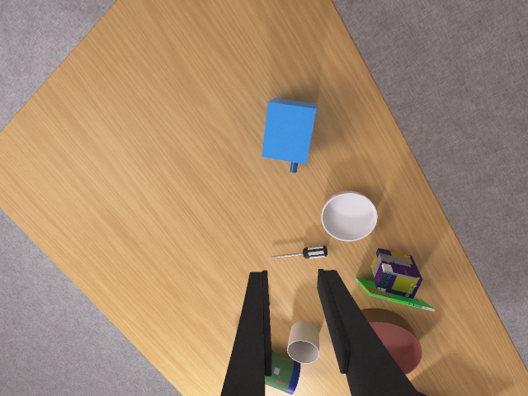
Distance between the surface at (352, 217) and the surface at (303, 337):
254 millimeters
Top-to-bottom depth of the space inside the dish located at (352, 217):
15 millimeters
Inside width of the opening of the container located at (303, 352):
59 millimeters
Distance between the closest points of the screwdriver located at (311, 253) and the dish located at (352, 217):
29 millimeters
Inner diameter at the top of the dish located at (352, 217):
81 millimeters
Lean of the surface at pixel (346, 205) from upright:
90 degrees
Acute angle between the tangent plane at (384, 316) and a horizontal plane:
84 degrees
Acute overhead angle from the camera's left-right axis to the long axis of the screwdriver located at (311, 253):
15 degrees
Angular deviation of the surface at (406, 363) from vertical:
7 degrees
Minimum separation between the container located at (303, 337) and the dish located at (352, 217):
211 millimeters
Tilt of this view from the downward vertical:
26 degrees
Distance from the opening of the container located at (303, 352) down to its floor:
41 millimeters
